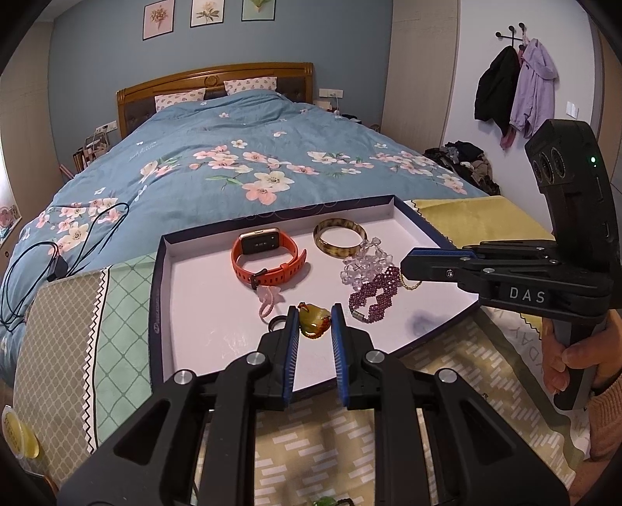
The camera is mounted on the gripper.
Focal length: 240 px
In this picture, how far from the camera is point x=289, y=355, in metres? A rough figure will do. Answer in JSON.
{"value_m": 0.09}
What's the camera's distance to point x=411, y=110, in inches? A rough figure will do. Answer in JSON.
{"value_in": 74}
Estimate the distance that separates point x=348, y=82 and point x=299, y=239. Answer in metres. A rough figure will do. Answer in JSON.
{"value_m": 2.43}
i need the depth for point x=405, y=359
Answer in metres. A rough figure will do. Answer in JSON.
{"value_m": 0.17}
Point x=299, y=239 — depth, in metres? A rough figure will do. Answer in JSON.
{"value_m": 0.27}
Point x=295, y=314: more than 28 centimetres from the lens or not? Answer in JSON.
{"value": false}
